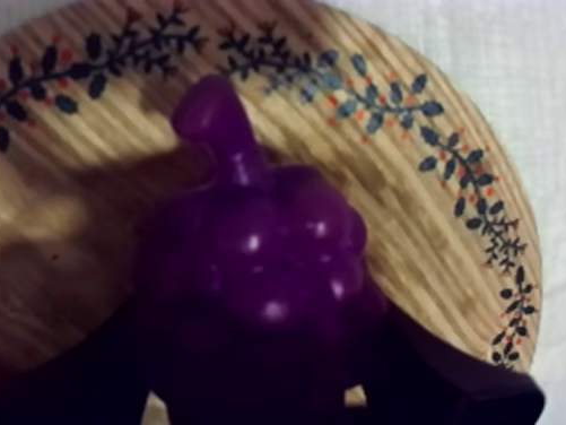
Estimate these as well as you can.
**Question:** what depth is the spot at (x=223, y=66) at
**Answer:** approximately 12.8 centimetres

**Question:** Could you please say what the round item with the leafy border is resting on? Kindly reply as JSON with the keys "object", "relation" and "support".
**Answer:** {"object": "round wood-patterned item", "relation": "on", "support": "white cloth"}

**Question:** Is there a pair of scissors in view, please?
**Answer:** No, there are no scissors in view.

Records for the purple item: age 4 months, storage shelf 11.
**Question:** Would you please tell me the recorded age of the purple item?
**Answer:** 4 months

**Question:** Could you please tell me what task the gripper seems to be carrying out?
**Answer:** The gripper seems to be picking up or putting down a purple toy bunch of grapes.

